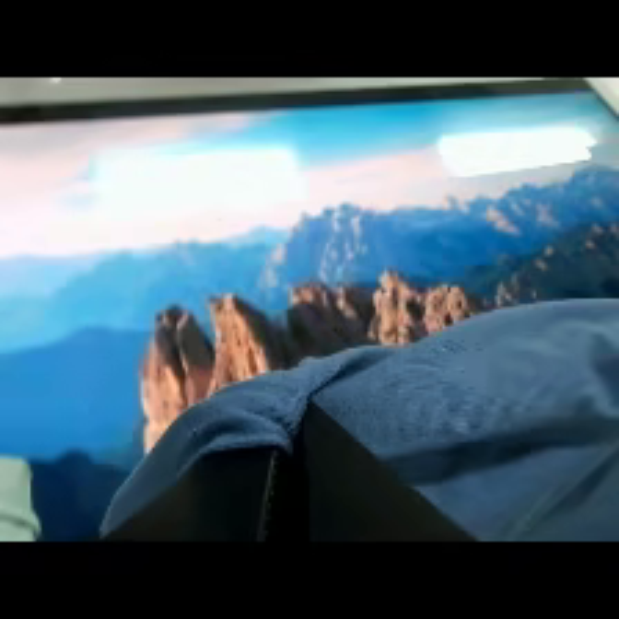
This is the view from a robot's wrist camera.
Given the point at 62,142 and the point at 286,111, return the one farther from the camera.
Answer:
the point at 286,111
Of the point at 363,462 and the point at 324,109, which has the smaller depth?
Answer:
the point at 363,462
Judge whether the point at 344,109 lies more than 2 meters away from the camera. Reply YES or NO.
Answer:
NO
Estimate the true distance between the point at 324,109 and the point at 363,462.
Answer:
1.000 meters
Give the 3D distance separating the point at 286,111 and the point at 45,139.
Answer:
0.365 meters
